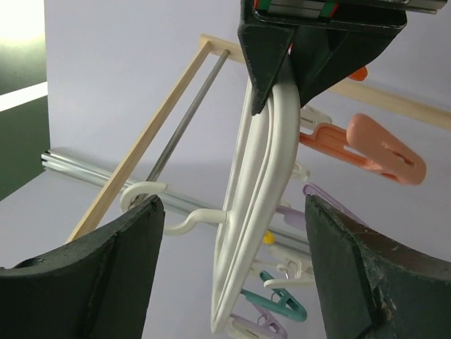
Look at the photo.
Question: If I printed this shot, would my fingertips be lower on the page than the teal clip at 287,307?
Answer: no

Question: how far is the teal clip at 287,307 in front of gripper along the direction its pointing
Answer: 0.006 m

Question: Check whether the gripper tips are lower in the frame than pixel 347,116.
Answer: yes

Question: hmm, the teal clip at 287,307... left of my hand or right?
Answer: right

